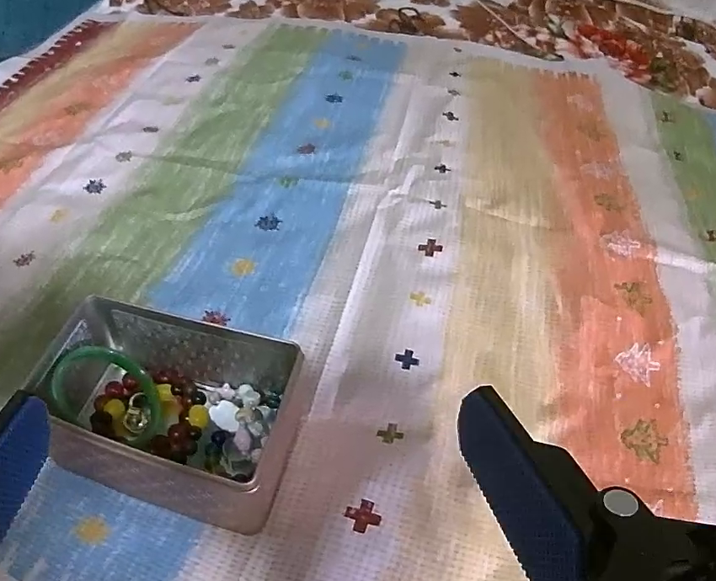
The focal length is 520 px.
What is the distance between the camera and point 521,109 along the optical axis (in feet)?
2.018

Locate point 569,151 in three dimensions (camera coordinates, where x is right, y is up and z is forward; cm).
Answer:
(25.6, 15.8, 56.3)

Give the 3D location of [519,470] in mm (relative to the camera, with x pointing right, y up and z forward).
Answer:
(32, -34, 91)

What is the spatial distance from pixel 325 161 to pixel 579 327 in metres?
0.290

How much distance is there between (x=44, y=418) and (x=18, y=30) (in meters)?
0.913

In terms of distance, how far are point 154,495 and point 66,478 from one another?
0.065m

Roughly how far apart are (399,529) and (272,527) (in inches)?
2.77

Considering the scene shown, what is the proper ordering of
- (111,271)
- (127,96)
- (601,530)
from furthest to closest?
(127,96) > (111,271) > (601,530)

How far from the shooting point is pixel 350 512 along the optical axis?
27.3 cm

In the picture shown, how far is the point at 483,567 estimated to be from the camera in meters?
0.258

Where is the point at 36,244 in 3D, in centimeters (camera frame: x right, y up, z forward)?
(-28.4, 3.9, 39.7)

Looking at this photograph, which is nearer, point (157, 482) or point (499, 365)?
point (157, 482)

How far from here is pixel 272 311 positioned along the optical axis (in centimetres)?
37.9

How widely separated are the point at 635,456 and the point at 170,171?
0.485 metres

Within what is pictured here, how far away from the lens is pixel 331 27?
75.6cm

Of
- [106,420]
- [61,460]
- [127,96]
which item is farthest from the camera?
[127,96]

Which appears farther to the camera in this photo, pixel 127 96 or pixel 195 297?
pixel 127 96

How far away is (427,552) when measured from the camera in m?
0.261

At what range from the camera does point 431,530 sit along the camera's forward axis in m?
0.271

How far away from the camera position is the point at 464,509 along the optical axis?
28.2cm

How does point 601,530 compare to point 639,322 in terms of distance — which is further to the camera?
point 639,322

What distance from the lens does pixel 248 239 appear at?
1.417 feet

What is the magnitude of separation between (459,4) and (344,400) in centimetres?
77.3
